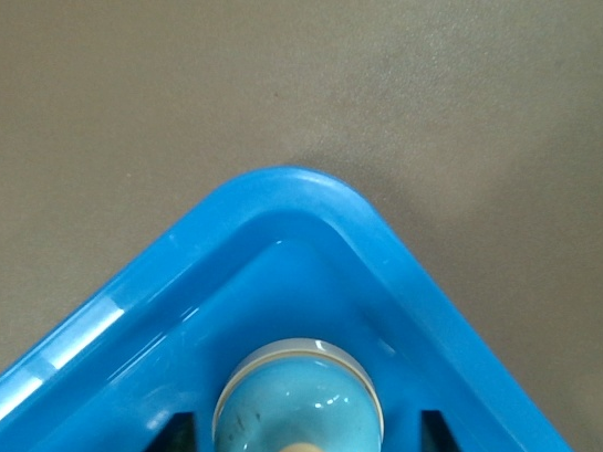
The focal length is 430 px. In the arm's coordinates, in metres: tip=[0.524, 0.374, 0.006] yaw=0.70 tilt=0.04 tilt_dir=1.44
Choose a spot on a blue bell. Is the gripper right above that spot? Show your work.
Blue bell: at (299, 429)
Where the gripper would land: (307, 422)
Error right in the image ≈ -0.001 m
Error up in the image ≈ 0.011 m
Image right, in the arm's axes = (cos(yaw), sin(yaw)) = (cos(0.70), sin(0.70)) = (0.765, 0.644)
Image up, in the arm's axes = (-sin(yaw), cos(yaw)) = (-0.644, 0.765)
Move = error right × image right + error up × image up = -0.001 × (0.765, 0.644) + 0.011 × (-0.644, 0.765) = (-0.008, 0.008) m
Goal = tip + move = (0.524, 0.374) + (-0.008, 0.008) = (0.516, 0.382) m
Distance to move = √((-0.008)² + 0.008²) = 0.011 m
Lined up (within 0.02 m)? 0.011 < 0.02, so yes
